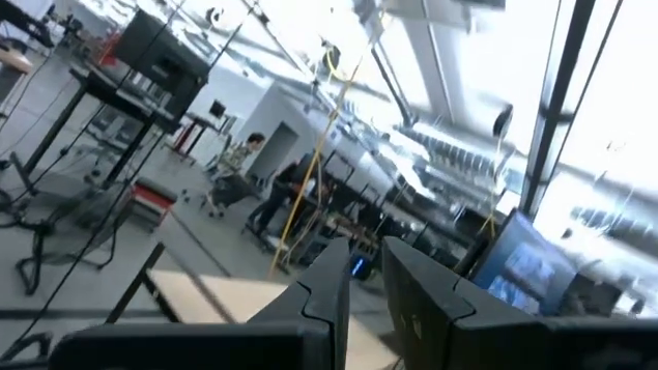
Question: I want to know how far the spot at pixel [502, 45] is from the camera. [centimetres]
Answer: 280.2 cm

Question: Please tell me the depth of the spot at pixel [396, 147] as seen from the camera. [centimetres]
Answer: 463.4 cm

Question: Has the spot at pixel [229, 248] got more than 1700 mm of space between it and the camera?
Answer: yes

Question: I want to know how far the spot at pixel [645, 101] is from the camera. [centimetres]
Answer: 235.0 cm

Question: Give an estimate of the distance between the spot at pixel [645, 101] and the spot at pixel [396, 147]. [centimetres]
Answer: 263.9 cm

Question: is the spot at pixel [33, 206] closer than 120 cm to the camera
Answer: no

